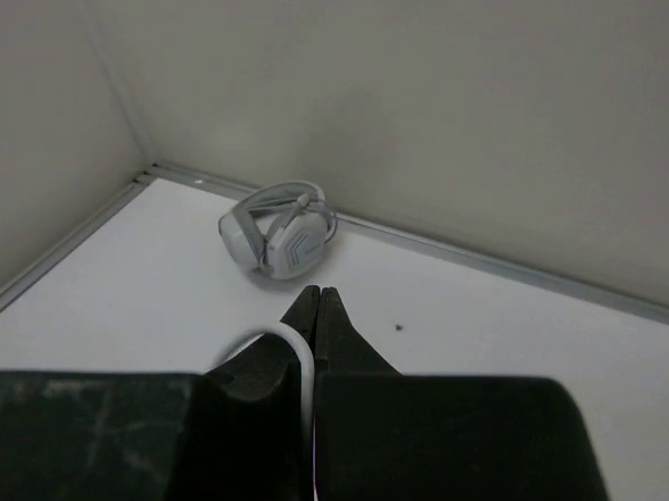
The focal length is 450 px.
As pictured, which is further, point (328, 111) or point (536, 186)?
point (328, 111)

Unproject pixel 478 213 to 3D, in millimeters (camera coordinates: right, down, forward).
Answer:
(216, -56, 668)

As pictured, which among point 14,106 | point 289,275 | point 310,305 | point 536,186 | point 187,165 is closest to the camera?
point 310,305

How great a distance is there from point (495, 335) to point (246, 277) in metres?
0.376

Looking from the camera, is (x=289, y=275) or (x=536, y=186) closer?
(x=536, y=186)

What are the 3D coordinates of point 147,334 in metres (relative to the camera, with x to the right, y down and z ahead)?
(-0.268, 0.121, 0.642)

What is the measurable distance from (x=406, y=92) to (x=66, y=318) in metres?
0.595

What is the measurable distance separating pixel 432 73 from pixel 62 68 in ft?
2.072

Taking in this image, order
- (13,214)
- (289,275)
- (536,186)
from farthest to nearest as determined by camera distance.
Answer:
(13,214) → (289,275) → (536,186)

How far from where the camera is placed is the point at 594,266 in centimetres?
63.5

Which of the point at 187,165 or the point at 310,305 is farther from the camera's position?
the point at 187,165

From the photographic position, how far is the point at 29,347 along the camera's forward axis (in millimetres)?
641

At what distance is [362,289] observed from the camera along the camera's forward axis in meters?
0.672

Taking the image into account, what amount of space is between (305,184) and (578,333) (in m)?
0.462

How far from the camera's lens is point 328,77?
62.4cm

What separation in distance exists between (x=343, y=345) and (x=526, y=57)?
50.0 centimetres

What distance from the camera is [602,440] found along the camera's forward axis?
1.641 feet

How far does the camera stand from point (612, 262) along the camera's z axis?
617 mm

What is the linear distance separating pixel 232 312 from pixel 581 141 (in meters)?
0.513

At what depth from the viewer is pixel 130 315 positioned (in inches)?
26.26

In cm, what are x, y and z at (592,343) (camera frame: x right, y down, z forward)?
(33.9, 12.3, 58.3)

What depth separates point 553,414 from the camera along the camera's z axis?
32 mm

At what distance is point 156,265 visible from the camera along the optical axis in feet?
2.411
